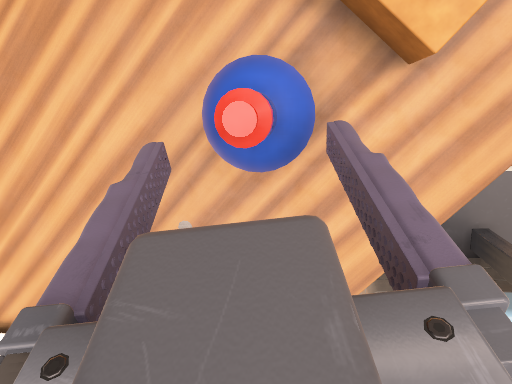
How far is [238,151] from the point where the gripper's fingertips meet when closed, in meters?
0.024

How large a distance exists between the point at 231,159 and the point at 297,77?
62 mm

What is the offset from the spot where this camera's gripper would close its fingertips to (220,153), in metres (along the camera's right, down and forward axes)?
(-0.018, -0.001, 0.039)

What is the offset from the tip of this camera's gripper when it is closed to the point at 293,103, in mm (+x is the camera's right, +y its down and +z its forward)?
(26, -26, 14)

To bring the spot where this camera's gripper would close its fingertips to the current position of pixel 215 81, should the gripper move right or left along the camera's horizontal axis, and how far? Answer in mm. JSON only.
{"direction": "left", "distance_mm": 19}

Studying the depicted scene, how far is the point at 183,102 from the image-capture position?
1.183ft

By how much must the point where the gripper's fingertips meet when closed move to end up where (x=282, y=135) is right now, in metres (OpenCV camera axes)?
(0.020, -0.009, 0.016)

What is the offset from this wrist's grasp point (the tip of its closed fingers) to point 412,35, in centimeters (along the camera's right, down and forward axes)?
(12.7, -9.9, 8.8)

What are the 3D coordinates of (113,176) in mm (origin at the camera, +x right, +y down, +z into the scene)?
(-172, -19, 396)

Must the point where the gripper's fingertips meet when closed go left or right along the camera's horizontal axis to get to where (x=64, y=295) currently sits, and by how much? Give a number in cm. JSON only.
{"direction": "left", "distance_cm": 4.5}

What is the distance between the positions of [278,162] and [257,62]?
0.059m

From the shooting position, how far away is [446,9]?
24.3 centimetres

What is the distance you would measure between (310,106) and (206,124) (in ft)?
0.208

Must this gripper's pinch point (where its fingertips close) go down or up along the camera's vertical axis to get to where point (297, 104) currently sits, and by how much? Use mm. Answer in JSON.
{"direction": "up", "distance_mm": 26}

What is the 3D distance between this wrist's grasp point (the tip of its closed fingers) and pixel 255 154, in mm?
23

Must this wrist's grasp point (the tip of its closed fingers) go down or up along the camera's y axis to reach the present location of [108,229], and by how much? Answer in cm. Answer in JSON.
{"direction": "down", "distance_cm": 3.5}

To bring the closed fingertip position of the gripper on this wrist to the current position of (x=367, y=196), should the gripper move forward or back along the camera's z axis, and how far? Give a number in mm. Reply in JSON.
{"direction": "back", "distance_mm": 57}

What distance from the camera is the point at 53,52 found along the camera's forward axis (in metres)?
0.369

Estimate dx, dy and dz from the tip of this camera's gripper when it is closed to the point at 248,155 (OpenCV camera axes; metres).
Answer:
(0.000, 0.002, 0.024)

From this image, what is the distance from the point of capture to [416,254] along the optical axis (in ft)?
0.276
